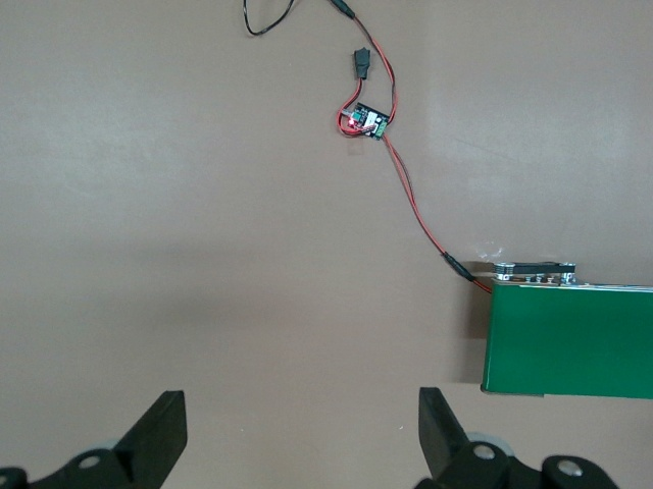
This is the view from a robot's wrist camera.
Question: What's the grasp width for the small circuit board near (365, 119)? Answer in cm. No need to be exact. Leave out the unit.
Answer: 5

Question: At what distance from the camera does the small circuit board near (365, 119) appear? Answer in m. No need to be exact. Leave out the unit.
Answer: 0.54

